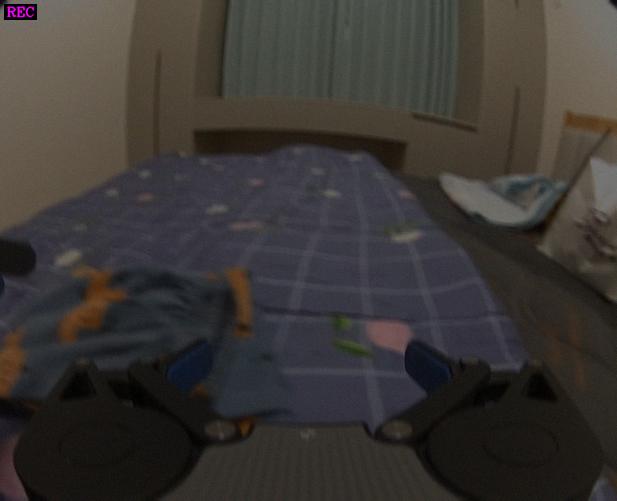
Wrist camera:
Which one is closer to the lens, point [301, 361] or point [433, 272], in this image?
Point [301, 361].

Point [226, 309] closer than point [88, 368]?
No.

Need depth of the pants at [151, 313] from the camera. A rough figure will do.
0.18 metres.

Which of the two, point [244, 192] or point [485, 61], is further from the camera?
Point [485, 61].

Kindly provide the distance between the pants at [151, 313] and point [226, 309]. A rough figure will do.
0.05 metres.

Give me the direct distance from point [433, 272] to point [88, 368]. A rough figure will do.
0.33 metres.

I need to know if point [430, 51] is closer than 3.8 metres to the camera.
Yes.

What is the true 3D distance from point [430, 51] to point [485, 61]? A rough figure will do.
0.51 metres.

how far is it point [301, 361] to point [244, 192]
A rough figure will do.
0.52 metres.

